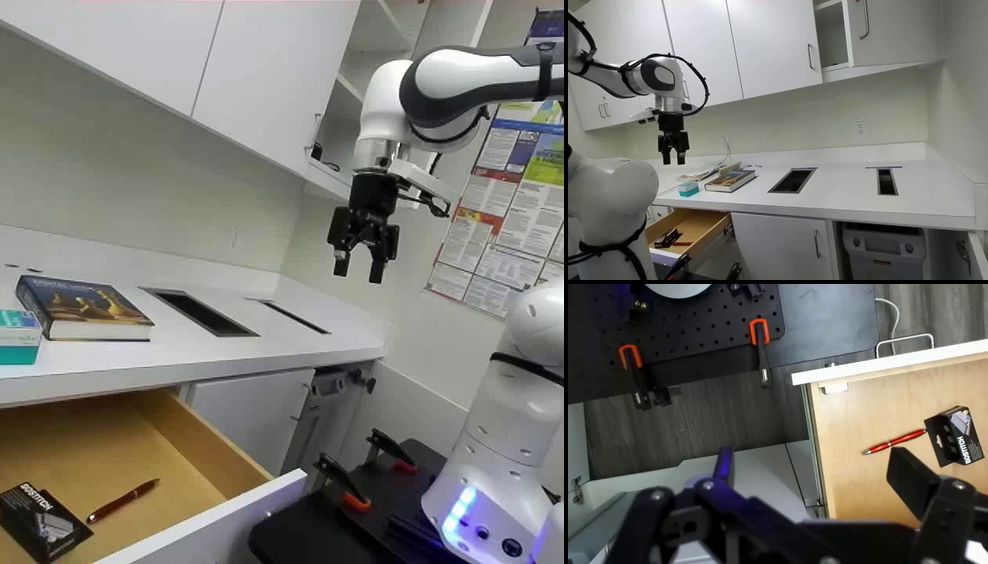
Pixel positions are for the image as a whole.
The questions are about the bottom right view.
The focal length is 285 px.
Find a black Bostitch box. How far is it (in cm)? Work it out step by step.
Pixel: (957, 438)
Edge pixels: (944, 411), (964, 464)
Span in pixels = √((964 − 944)² + (464 − 411)²) = 57 px
Actual span ≈ 11.2 cm
Depth = focal length × actual span ÷ span in pixels = 285 × 11.2 ÷ 57 = 56.0 cm
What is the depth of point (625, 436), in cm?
131.7
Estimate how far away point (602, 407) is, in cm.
128.2
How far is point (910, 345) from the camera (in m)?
1.273
